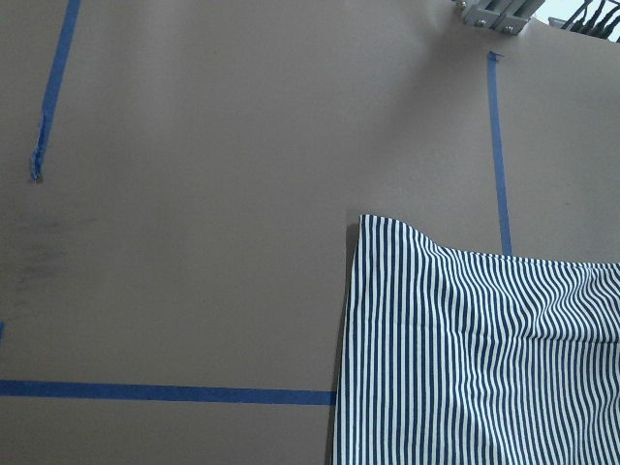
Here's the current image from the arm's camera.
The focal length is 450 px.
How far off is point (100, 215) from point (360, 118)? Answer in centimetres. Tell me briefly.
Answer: Looks like 23.7 cm.
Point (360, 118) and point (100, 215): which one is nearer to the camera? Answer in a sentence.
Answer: Point (100, 215) is in front.
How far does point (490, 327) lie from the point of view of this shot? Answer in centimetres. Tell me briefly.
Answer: Around 37.9 cm.
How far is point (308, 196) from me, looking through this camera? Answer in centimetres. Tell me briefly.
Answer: 38.1 cm.
